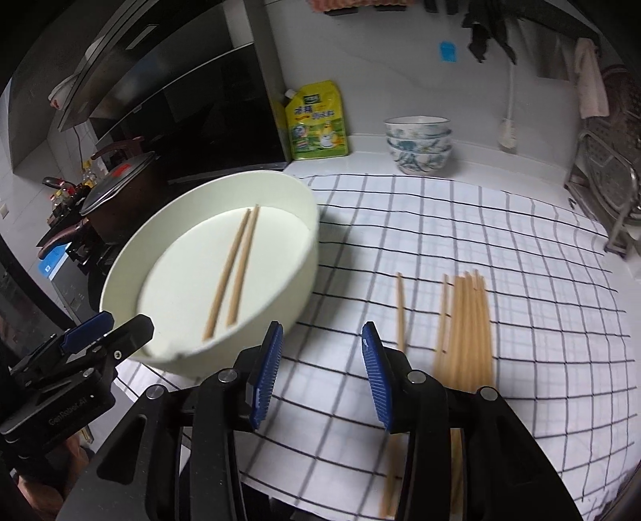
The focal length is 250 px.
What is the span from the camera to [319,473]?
0.145m

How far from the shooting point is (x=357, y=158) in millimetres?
482

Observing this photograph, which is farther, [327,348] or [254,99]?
[254,99]

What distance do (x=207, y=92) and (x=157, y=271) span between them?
416mm

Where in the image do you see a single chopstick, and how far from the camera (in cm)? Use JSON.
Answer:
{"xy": [401, 309], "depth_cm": 23.5}

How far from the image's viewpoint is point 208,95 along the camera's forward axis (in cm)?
40.6

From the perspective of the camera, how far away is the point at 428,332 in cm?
21.3

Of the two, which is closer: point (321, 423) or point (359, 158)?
point (321, 423)

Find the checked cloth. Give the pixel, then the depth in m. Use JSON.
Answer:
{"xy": [521, 281], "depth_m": 0.223}

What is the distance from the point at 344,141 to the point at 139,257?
452 mm

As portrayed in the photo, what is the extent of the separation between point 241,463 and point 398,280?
0.238m

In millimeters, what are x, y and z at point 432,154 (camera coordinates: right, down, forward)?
(179, -193, 338)

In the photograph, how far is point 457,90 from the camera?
0.326 metres

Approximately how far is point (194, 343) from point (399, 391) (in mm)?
217

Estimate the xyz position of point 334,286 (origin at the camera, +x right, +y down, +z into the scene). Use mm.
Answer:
(14, 14, 268)

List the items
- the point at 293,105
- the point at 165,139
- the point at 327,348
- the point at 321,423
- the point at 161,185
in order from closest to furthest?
the point at 321,423
the point at 327,348
the point at 161,185
the point at 293,105
the point at 165,139

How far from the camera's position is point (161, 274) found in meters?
0.305

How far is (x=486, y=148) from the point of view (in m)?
0.385

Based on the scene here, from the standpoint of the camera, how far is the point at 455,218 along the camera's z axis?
309 millimetres
